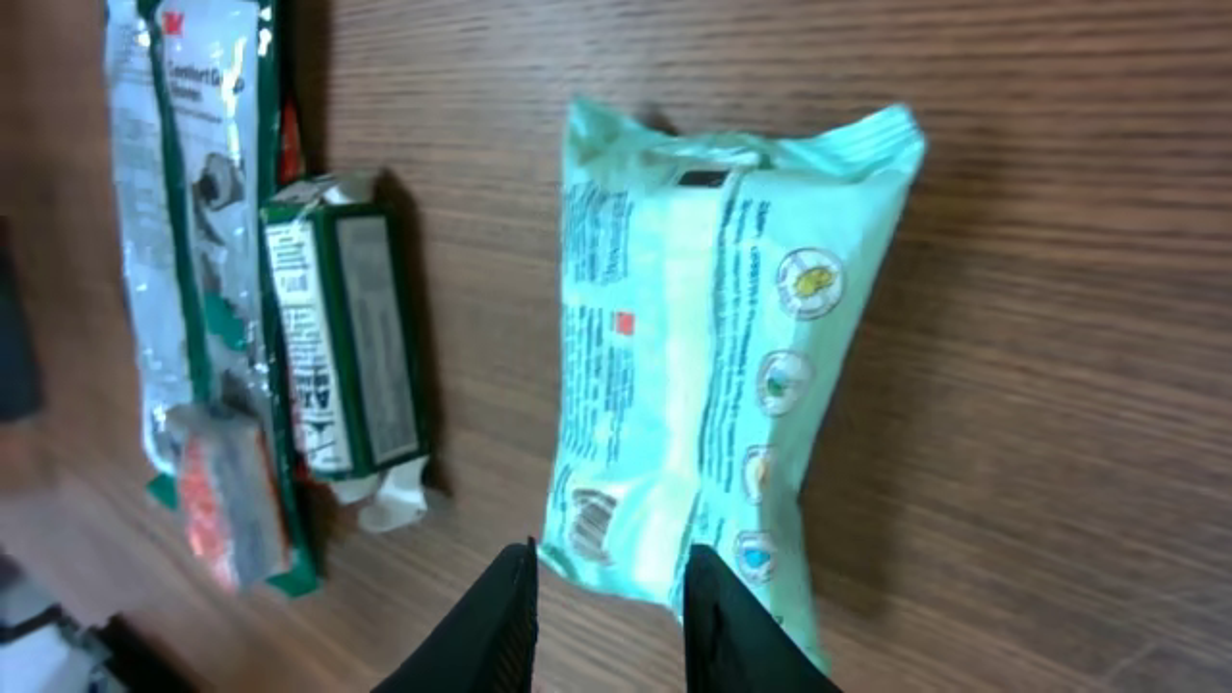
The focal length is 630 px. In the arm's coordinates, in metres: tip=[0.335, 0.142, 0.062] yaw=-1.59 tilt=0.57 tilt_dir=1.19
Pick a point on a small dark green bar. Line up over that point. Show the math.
Small dark green bar: at (357, 347)
Spot straight below the gripper: (717, 469)
Error right in the image ≈ -0.130 m
Error up in the image ≈ 0.008 m
Image right, in the arm's axes = (cos(yaw), sin(yaw)) = (cos(-1.59), sin(-1.59)) = (-0.019, -1.000)
Image up, in the arm's axes = (-sin(yaw), cos(yaw)) = (1.000, -0.019)
Move = error right × image right + error up × image up = -0.130 × (-0.019, -1.000) + 0.008 × (1.000, -0.019) = (0.010, 0.130) m
New position = tip + move = (0.335, 0.142) + (0.010, 0.130) = (0.345, 0.272) m
Distance to move = √(0.010² + 0.130²) = 0.130 m
Lined up before the move (within 0.02 m)? 0.130 ≥ 0.02, so no
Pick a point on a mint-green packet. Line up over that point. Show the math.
Mint-green packet: at (713, 328)
Spot straight below the gripper: (717, 469)
Error right in the image ≈ -0.003 m
Error up in the image ≈ 0.030 m
Image right, in the arm's axes = (cos(yaw), sin(yaw)) = (cos(-1.59), sin(-1.59)) = (-0.019, -1.000)
Image up, in the arm's axes = (-sin(yaw), cos(yaw)) = (1.000, -0.019)
Move = error right × image right + error up × image up = -0.003 × (-0.019, -1.000) + 0.030 × (1.000, -0.019) = (0.030, 0.002) m
New position = tip + move = (0.335, 0.142) + (0.030, 0.002) = (0.365, 0.144) m
Distance to move = √(0.030² + 0.002²) = 0.030 m
Lined up before the move (within 0.02 m)? 0.030 ≥ 0.02, so no
